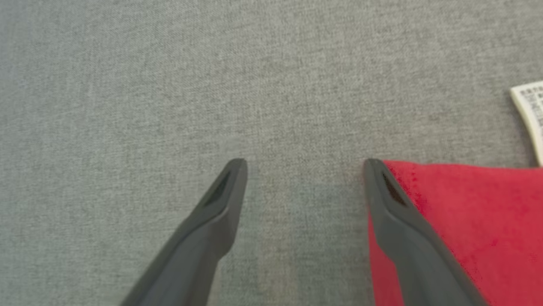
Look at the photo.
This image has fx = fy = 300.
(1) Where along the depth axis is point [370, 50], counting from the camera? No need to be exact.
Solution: 12 cm
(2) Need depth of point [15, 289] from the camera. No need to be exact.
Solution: 15 cm
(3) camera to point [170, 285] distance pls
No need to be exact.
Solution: 6 cm
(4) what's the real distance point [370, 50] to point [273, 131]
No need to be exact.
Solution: 5 cm
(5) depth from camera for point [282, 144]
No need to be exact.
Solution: 12 cm
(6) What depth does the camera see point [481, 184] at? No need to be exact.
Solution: 9 cm
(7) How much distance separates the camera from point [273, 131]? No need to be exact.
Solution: 12 cm
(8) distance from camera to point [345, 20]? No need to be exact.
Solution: 12 cm
